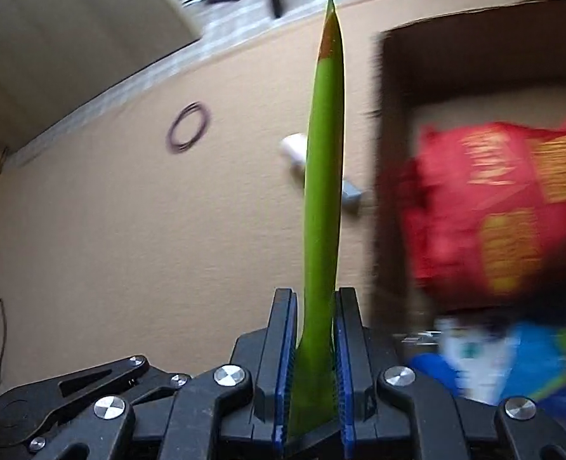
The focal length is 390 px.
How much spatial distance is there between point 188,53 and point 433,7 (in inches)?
11.77

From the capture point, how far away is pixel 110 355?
34.0cm

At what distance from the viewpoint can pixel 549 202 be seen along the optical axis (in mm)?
136

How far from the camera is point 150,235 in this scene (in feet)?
1.174

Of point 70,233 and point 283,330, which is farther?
point 70,233

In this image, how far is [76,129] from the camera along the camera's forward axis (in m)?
0.535

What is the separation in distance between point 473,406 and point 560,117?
21.1 cm

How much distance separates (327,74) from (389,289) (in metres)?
0.111

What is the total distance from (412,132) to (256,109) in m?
0.156

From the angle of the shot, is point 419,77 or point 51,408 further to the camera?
point 419,77

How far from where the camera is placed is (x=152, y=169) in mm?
391

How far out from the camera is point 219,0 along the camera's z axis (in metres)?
0.454

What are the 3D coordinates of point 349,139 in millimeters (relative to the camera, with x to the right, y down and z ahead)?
(49, -66, 279)

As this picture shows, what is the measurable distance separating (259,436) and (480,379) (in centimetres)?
12.4

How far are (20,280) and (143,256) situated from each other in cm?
30.7

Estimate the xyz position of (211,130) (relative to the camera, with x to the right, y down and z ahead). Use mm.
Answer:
(-69, -94, 360)

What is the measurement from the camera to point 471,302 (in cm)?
16.2

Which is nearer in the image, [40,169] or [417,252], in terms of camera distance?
[417,252]

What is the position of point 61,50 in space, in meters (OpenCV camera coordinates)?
(-0.329, -0.251, 0.459)

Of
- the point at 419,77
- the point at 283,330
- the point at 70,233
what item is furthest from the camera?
the point at 70,233

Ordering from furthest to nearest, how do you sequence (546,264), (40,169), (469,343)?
(40,169)
(469,343)
(546,264)

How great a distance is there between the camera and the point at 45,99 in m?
0.549

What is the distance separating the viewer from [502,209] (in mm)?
150
